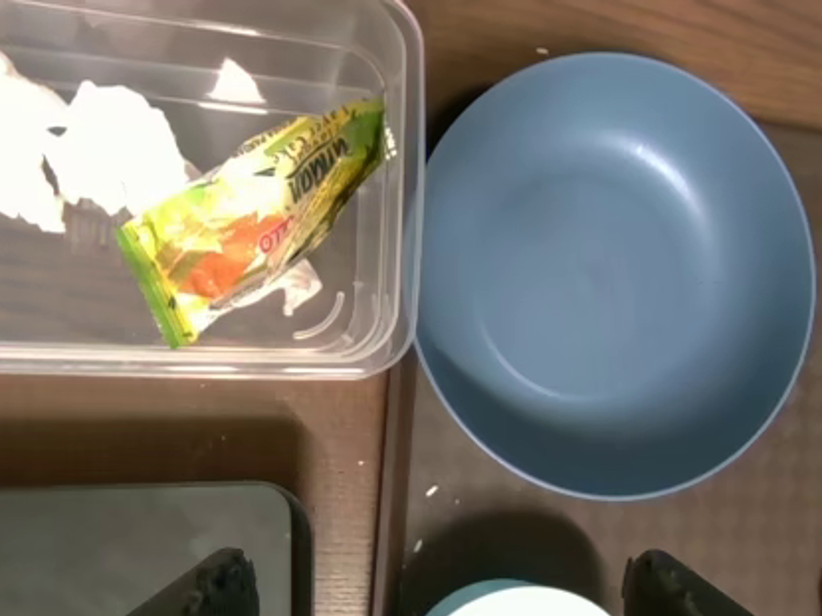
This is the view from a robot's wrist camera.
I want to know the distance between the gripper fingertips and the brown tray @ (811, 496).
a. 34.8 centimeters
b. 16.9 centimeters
a
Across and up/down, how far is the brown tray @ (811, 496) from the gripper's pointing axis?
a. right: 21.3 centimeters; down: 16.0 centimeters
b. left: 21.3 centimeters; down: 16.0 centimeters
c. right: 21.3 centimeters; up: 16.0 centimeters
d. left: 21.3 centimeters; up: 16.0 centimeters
a
